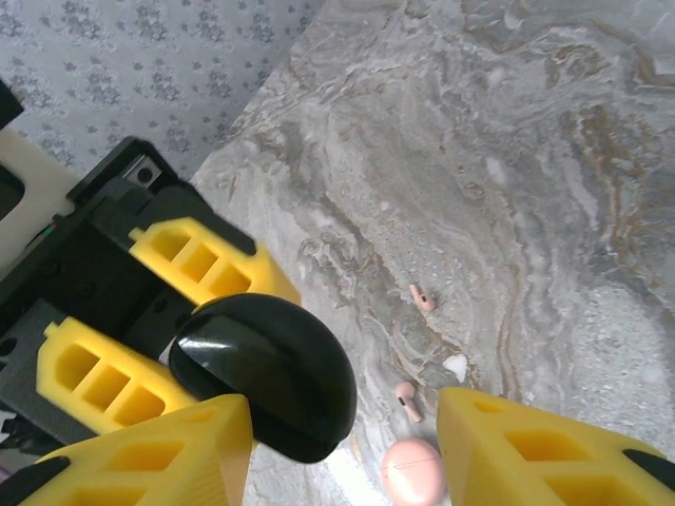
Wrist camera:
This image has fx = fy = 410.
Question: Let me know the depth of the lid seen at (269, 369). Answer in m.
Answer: About 0.092 m.

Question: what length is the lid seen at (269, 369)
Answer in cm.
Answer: About 4.6 cm.

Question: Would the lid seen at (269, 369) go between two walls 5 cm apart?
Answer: Yes.

